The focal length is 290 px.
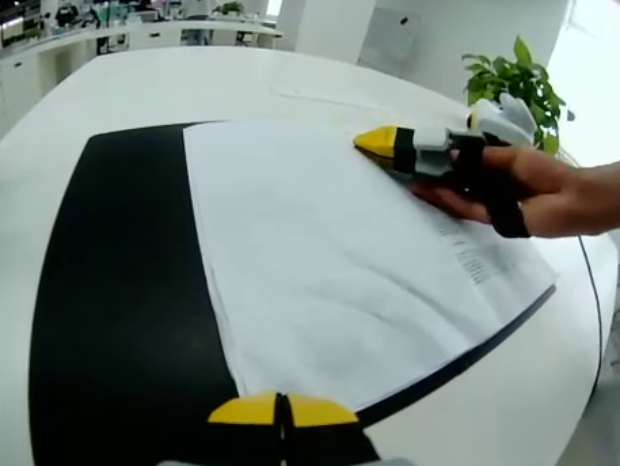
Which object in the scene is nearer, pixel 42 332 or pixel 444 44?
pixel 42 332

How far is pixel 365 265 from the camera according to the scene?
0.606 ft

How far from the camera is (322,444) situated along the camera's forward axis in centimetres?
6.9

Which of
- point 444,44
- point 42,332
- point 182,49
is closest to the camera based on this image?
point 42,332

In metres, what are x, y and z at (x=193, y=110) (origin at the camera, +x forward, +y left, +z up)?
(0.320, 0.143, 0.160)

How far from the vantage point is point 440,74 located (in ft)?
7.77

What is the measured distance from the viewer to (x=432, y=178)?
25.0cm

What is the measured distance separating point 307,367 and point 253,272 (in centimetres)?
6.3

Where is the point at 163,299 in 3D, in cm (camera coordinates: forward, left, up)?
(13.5, 7.8, -3.5)

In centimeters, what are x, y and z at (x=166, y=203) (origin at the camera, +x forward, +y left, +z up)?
(18.8, 10.3, 2.4)

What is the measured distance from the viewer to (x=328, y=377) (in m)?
0.13

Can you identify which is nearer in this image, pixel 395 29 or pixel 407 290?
pixel 407 290

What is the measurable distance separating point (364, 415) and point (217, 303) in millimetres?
96

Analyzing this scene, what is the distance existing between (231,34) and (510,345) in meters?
5.24

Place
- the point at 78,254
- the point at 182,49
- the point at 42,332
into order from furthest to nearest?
the point at 182,49
the point at 78,254
the point at 42,332

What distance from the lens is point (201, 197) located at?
0.20 m

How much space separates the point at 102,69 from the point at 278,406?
2.500 feet

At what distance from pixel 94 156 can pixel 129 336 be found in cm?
19.9

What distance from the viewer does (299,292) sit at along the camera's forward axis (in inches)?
6.23

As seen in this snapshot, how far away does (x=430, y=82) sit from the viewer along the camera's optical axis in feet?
8.19

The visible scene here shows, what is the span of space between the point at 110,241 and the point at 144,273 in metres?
0.04

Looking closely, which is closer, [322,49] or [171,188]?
[171,188]

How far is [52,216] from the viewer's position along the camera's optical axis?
0.492 ft
